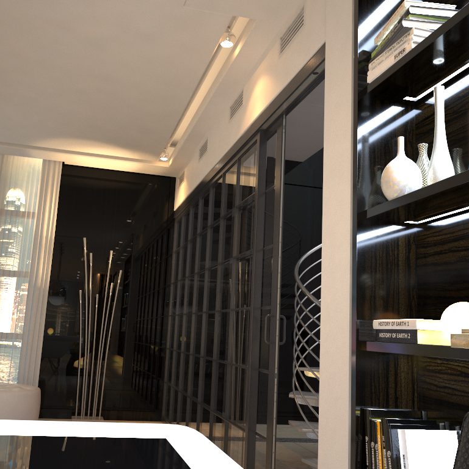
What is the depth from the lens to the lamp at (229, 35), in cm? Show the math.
Edges: (230, 28), (221, 47)
True size across the line of sight ≈ 12.4 cm
Size in pixels = √((230 − 221)² + (47 − 28)²) = 21 px
Focal length ≈ 540 px
Depth = focal length × true size / size in pixels = 540 × 12.4 / 21 = 318.9 cm
